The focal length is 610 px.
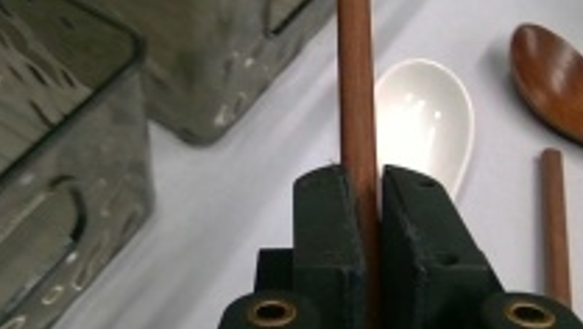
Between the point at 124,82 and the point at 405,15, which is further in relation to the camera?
the point at 405,15

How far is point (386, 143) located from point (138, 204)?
0.09 meters

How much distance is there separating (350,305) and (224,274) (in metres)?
0.13

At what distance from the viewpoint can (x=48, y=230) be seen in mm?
156

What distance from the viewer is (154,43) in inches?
7.73

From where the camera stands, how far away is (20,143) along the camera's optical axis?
0.22 meters

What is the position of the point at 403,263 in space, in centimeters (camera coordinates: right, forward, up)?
(1.5, 8.2, -1.4)

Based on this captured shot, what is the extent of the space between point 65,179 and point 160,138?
0.279ft

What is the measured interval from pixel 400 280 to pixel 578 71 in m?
0.21

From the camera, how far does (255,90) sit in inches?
9.33

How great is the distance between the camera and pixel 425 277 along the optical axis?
75 millimetres

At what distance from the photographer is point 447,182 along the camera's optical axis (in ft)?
0.73

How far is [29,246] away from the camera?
15.8cm

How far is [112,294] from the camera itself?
0.640ft

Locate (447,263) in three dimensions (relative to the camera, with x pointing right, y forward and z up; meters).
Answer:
(0.020, 0.078, -0.013)

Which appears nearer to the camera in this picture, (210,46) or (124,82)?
(124,82)

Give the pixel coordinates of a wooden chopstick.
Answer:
(355,54)

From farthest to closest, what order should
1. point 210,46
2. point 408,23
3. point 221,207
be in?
point 408,23
point 221,207
point 210,46
